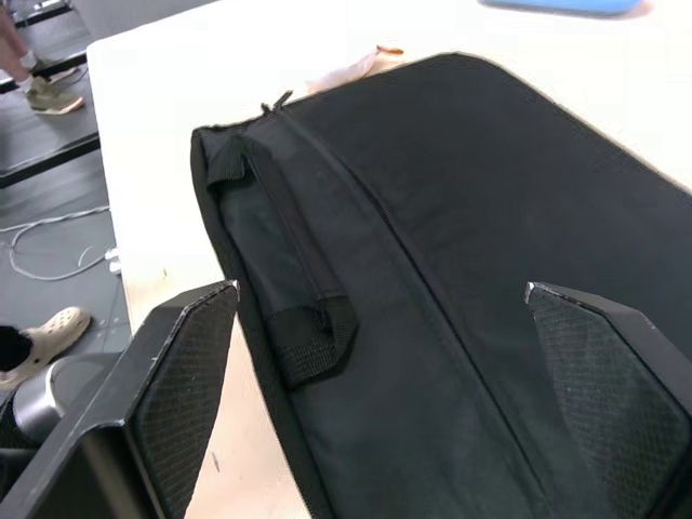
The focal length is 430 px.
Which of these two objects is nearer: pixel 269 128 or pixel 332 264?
pixel 332 264

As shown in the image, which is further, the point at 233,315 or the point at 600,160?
the point at 600,160

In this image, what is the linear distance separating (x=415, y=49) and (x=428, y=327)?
37.9 centimetres

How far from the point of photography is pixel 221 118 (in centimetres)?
43.9

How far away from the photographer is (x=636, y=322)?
7.4 cm

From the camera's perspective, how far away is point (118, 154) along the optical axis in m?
0.422

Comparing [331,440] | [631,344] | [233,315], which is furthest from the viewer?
[331,440]

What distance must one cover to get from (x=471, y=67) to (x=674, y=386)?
1.375 ft

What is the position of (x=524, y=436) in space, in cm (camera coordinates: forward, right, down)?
(20.2, 8.5, 8.5)

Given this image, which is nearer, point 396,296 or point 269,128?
point 396,296

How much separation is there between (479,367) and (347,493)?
0.301 feet

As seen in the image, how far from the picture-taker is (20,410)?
37.4cm

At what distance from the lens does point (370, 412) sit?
219mm

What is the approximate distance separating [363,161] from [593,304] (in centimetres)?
26.6

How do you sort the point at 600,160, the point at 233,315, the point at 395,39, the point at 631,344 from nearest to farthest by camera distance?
1. the point at 631,344
2. the point at 233,315
3. the point at 600,160
4. the point at 395,39

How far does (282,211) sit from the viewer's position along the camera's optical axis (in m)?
0.301

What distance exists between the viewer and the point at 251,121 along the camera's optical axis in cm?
41.1

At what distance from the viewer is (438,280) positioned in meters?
0.255

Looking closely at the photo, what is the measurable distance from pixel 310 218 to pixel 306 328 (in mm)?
91

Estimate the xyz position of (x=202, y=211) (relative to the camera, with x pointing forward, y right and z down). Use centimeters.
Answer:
(31.7, -10.8, -3.5)

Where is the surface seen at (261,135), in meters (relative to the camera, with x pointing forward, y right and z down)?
(0.386, -0.078, -0.112)

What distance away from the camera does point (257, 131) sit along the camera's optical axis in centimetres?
39.3

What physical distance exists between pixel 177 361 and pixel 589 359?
7.3 centimetres
